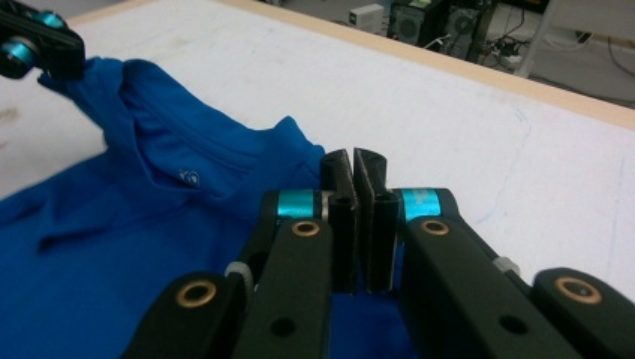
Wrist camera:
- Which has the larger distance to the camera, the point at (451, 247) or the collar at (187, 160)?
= collar at (187, 160)
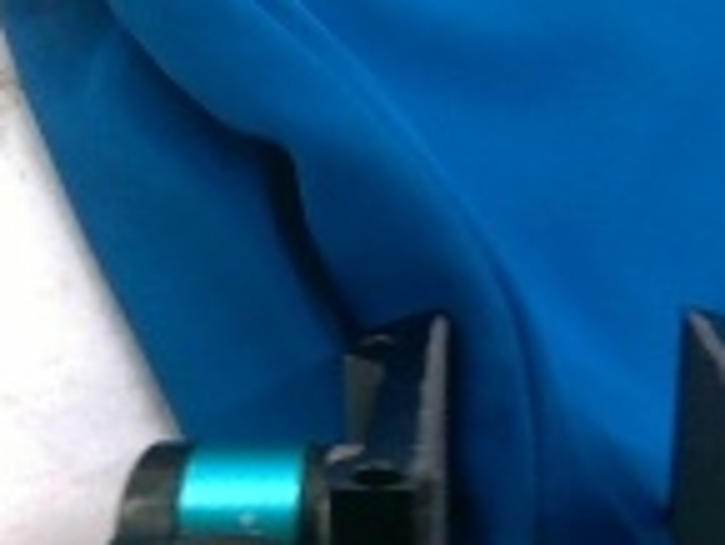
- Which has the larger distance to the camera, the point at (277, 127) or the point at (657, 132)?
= point at (657, 132)
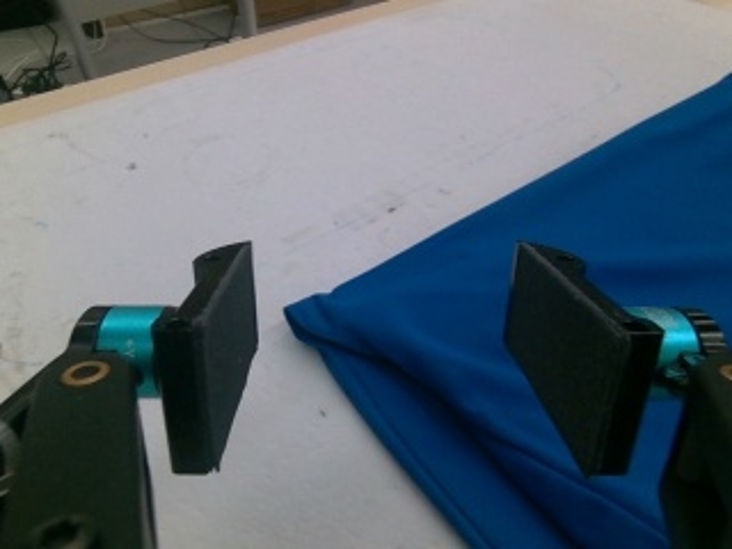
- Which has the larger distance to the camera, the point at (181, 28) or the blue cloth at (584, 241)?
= point at (181, 28)
